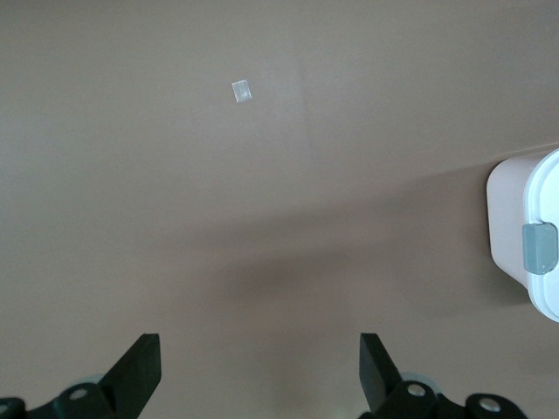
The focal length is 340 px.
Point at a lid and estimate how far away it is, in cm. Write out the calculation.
Position in the image: (540, 242)
Endpoints: (540, 161), (540, 311)
Apparent size = 311 − 161 = 150 px
True size ≈ 19.7 cm
Distance from the camera = focal length × true size ÷ apparent size = 340 × 19.7 ÷ 150 = 44.7 cm
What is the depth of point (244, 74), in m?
0.51
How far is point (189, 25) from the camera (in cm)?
49.7
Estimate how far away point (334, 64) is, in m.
0.51
